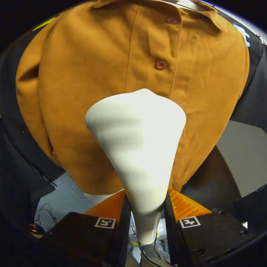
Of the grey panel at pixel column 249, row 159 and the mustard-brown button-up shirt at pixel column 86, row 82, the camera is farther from the grey panel.
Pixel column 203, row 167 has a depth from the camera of 30cm.
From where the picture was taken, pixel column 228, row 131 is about 32cm away.
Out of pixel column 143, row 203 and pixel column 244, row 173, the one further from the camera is pixel column 244, row 173.
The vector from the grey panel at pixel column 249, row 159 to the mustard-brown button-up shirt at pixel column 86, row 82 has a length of 44cm.
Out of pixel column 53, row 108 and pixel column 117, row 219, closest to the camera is pixel column 117, row 219.
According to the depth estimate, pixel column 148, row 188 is 10cm from the camera.
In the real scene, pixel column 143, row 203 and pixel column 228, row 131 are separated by 38cm, point to point.
